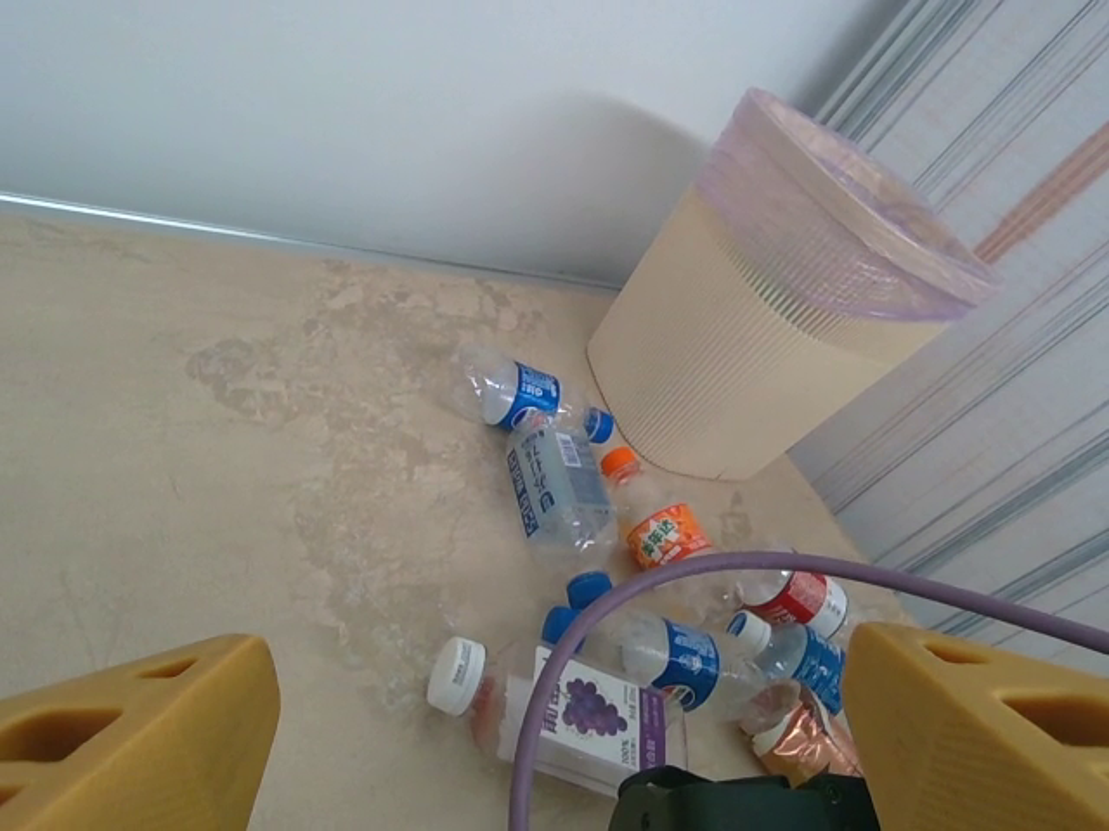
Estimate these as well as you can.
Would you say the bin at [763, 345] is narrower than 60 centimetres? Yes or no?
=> Yes.
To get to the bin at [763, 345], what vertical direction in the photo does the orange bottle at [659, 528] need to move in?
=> up
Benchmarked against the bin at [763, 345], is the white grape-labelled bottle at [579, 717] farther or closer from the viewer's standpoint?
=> closer
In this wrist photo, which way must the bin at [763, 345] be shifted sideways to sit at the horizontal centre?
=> left
